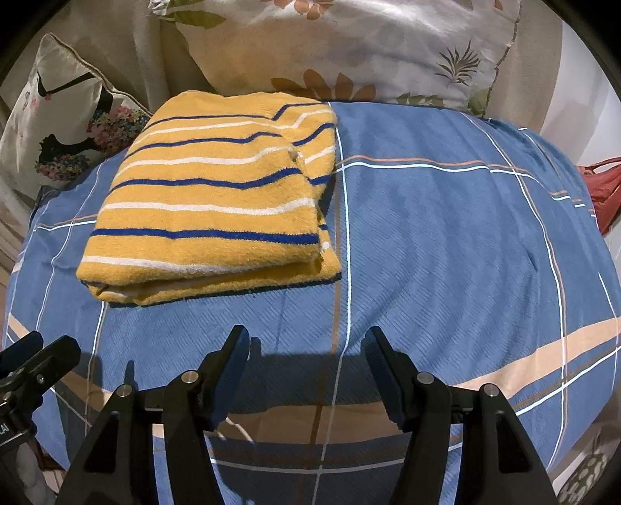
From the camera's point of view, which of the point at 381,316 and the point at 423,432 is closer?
the point at 423,432

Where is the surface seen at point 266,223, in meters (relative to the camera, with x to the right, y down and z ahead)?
(-0.025, -0.027, 0.141)

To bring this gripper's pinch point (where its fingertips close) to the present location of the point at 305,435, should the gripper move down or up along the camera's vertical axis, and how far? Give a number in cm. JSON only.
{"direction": "down", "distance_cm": 6.4}

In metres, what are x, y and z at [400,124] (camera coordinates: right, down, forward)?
(0.114, -0.179, 0.244)

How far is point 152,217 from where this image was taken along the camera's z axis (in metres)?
0.142

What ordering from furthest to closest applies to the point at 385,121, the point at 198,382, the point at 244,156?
the point at 385,121
the point at 244,156
the point at 198,382

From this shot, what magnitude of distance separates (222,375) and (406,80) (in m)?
0.384

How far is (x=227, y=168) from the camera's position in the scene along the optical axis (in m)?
0.157

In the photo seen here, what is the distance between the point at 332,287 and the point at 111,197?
0.193 metres

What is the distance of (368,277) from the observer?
0.539ft

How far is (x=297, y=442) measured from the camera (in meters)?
0.120

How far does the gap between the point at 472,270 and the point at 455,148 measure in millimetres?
164

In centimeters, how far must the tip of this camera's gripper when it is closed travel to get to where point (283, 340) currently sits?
2.9

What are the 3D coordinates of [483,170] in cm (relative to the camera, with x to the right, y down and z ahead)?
(20.0, -11.3, 20.3)

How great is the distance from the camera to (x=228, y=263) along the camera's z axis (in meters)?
0.139

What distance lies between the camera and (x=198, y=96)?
226 mm

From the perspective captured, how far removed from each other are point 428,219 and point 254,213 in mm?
137

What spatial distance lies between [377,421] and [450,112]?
411 millimetres

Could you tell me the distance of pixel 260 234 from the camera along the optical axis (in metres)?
0.140

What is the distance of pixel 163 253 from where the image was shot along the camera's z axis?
0.137 meters

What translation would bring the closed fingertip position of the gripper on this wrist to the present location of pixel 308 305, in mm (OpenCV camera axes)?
(-1, -12, 31)

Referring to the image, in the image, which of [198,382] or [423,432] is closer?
[423,432]

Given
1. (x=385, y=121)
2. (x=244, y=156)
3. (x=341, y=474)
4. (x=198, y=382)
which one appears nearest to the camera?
(x=198, y=382)

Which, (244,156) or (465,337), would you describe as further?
(244,156)

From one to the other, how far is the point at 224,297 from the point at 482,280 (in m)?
0.196

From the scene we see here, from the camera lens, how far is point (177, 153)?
16.1 centimetres

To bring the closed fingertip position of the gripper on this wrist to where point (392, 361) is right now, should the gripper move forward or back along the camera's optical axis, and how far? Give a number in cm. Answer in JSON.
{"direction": "back", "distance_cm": 4.7}
